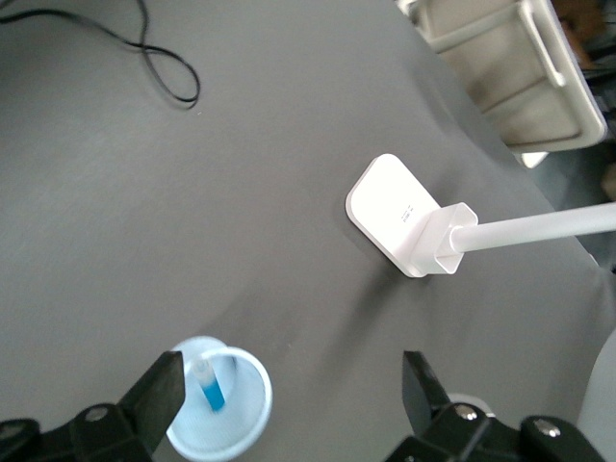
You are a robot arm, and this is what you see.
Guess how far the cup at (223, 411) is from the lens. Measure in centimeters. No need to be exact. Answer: 38 cm
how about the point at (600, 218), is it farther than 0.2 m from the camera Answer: yes
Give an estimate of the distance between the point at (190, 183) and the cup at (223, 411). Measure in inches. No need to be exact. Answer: 10 in
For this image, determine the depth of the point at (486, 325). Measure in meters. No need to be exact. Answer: 0.61 m
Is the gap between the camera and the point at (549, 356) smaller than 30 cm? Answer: no
